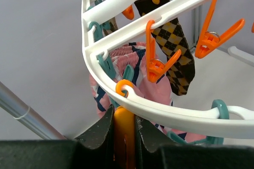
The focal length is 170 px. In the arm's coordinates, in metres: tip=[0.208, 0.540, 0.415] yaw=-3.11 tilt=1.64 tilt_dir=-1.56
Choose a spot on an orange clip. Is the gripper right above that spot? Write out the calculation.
Orange clip: at (124, 120)
Spot straight below the gripper: (125, 108)
Error right in the image ~ 0.006 m
Error up in the image ~ -0.030 m
Image right, in the arm's axes = (cos(yaw), sin(yaw)) = (cos(-3.11), sin(-3.11)) = (-1.000, -0.032)
Image up, in the arm's axes = (-sin(yaw), cos(yaw)) = (0.032, -1.000)
Move = error right * image right + error up * image up = 0.006 * (-1.000, -0.032) + (-0.030) * (0.032, -1.000) = (-0.007, 0.030) m
Goal = tip + move = (0.208, 0.540) + (-0.007, 0.030) = (0.201, 0.570) m
Distance to move = sqrt((-0.007)**2 + 0.030**2) = 0.031 m
Lined up (within 0.02 m)? 0.031 >= 0.02, so no
